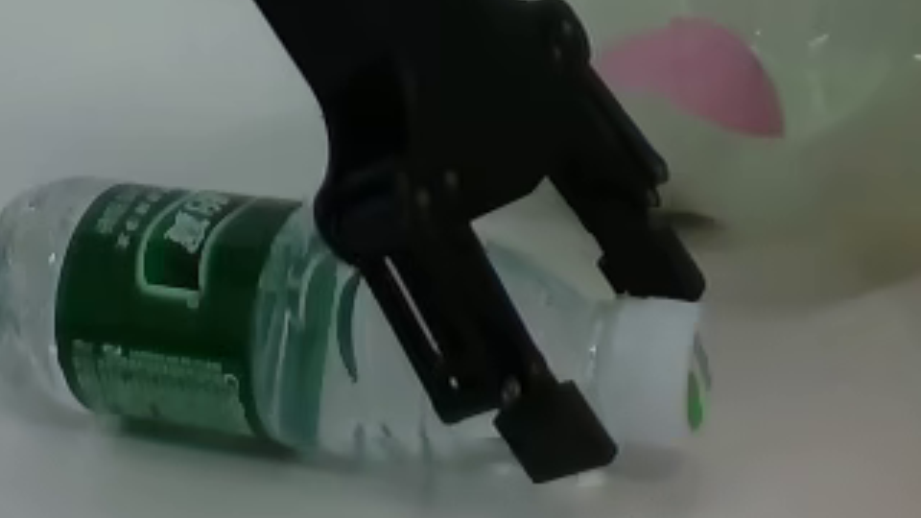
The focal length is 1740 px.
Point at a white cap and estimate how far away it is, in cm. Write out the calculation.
Position in the image: (649, 364)
Opposite edges: (650, 300), (650, 447)
Size in the image = 447 - 300 = 147 px
Real size ≈ 3.2 cm
Depth = focal length × real size / size in the image = 1740 × 3.2 / 147 = 37.9 cm
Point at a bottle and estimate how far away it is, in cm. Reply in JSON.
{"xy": [151, 306], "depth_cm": 41.0}
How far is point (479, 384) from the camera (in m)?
0.343
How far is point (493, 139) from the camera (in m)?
0.337
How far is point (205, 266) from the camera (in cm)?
40.7
